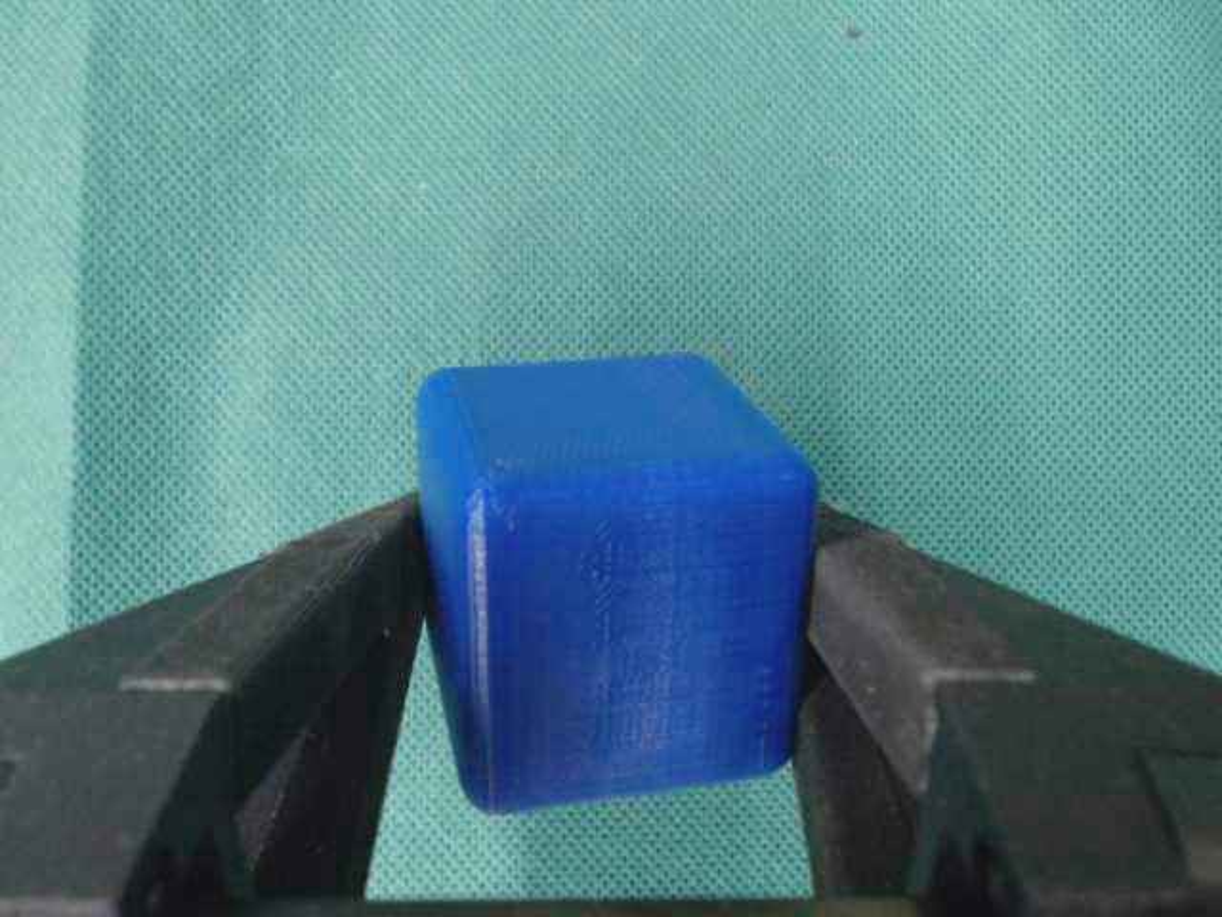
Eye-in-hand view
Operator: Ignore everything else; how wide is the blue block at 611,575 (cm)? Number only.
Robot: 4.0
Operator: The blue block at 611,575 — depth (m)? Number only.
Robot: 0.127
